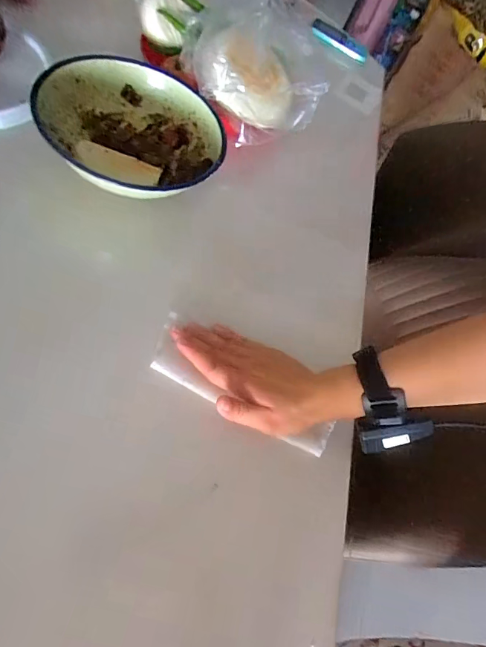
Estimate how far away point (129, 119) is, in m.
0.42
